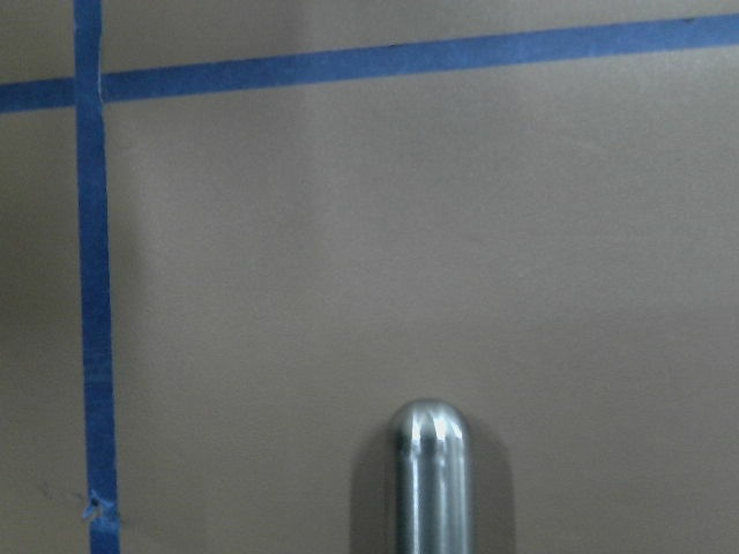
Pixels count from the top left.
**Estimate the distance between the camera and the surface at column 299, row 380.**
163 millimeters

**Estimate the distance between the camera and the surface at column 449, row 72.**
166 millimeters

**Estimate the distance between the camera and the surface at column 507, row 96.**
164 millimeters

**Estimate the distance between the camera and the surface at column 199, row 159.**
170 millimeters

